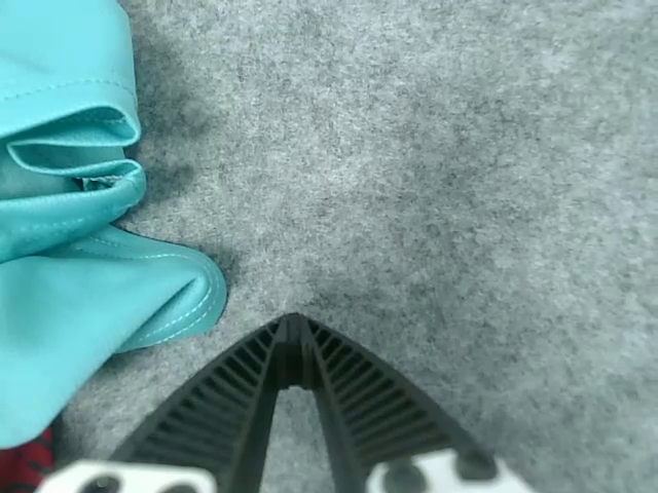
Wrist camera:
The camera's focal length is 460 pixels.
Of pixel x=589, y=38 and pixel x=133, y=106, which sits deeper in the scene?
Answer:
Pixel x=589, y=38.
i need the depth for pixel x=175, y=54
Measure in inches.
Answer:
About 7.4 inches.
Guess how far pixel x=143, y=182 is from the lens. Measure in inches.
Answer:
About 5.6 inches.
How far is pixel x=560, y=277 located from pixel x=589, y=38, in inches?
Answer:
About 3.8 inches.
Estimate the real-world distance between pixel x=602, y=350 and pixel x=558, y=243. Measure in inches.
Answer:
About 1.4 inches.
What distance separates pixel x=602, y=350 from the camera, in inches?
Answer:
About 5.8 inches.
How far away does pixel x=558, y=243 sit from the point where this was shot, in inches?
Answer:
About 6.2 inches.
